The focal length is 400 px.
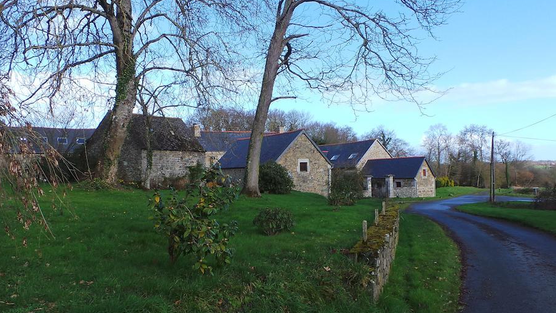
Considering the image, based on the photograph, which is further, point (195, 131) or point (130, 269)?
point (195, 131)

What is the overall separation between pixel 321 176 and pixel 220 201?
2905 cm

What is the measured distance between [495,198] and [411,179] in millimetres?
8581

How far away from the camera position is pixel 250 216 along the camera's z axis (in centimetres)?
1154

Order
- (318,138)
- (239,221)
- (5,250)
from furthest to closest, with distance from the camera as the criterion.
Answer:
(318,138) → (239,221) → (5,250)

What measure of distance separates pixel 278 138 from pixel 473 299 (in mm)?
29025

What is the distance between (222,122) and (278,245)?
6175 millimetres

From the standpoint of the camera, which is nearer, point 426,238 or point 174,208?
point 174,208

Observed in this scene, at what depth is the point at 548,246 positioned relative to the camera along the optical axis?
1250 cm

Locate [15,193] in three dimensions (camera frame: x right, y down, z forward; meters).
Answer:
(-2.17, 0.30, 3.29)

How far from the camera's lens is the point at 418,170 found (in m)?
44.0

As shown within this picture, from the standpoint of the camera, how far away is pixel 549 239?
13.8 metres

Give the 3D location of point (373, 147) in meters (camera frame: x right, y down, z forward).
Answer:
(11.31, -1.09, 48.15)

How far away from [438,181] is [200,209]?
6227 cm

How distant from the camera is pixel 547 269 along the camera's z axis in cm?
946

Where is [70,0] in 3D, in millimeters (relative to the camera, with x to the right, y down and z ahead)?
(-3919, -2953, 7577)

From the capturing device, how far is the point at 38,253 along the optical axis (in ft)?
19.3

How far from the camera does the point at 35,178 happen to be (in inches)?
125

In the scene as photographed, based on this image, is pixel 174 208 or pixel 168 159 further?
pixel 168 159

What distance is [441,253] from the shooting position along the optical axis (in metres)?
11.2

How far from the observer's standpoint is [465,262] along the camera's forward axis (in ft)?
34.4

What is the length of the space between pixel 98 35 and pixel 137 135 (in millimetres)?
16189

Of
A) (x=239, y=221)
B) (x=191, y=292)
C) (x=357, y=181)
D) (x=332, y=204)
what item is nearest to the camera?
(x=191, y=292)
